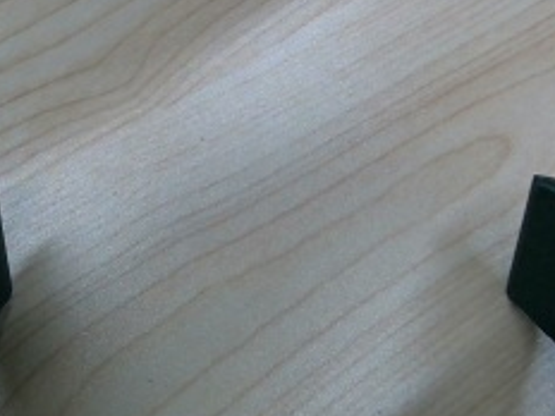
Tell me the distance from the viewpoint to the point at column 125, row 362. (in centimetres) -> 9.8 cm
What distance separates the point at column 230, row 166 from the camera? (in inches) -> 4.6 in
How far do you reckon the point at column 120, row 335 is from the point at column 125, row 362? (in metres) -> 0.005 m
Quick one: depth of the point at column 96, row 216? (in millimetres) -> 109 mm
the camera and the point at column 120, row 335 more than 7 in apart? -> nope
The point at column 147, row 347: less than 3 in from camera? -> nope
